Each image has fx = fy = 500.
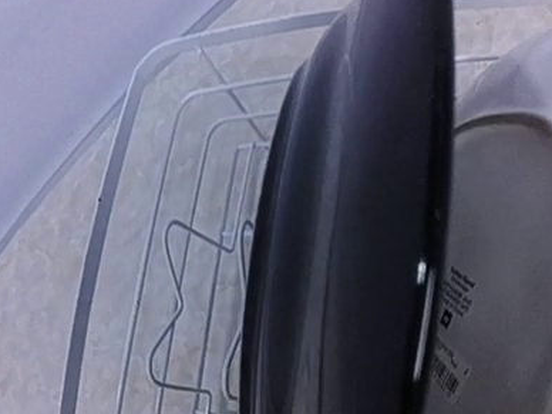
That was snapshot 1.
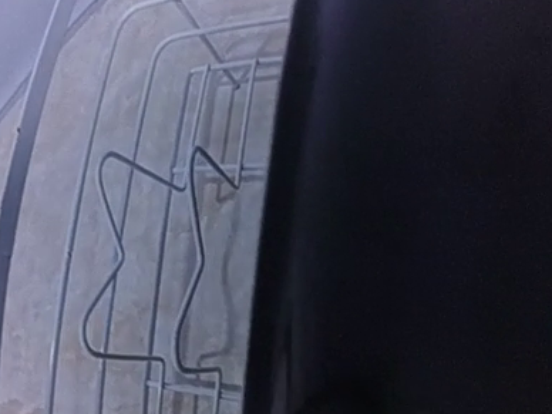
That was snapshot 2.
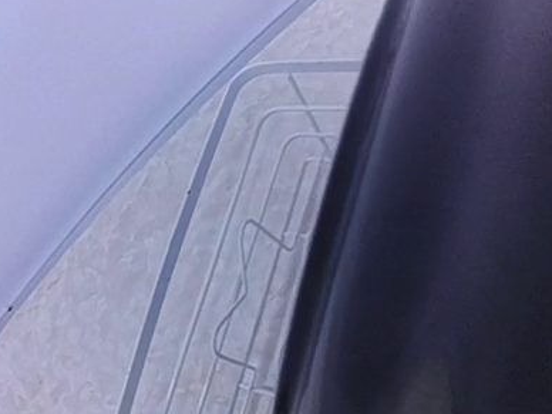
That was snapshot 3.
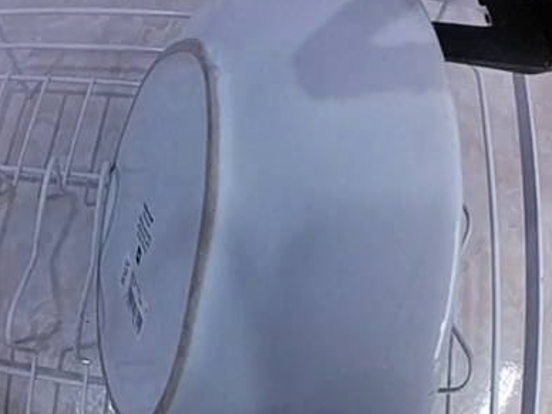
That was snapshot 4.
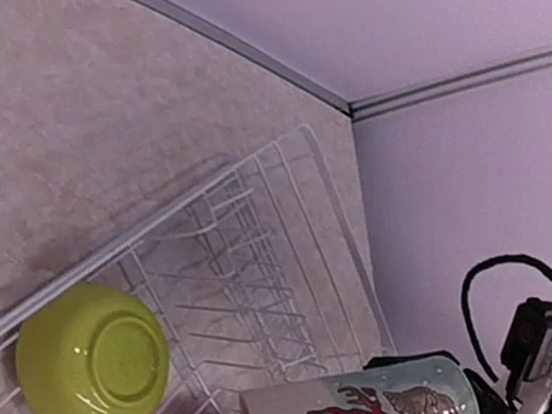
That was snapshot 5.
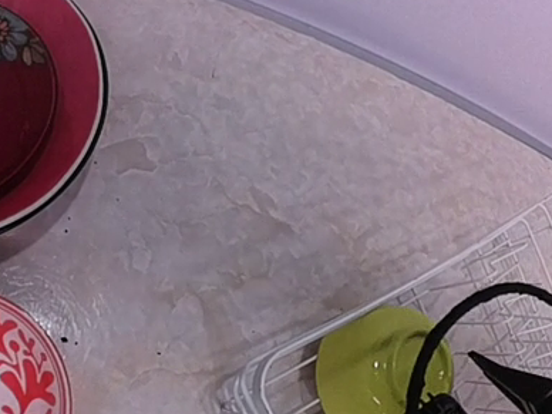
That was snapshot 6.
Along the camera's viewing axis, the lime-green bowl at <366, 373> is 0.311 m out.
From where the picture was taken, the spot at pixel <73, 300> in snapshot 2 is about 0.293 m away.
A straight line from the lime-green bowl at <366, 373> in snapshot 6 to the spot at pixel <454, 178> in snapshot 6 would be 0.303 m long.
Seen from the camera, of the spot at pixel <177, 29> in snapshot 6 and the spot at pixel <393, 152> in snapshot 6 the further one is the spot at pixel <393, 152> in snapshot 6.
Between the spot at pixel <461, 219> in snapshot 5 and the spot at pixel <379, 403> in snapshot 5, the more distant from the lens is the spot at pixel <461, 219> in snapshot 5.
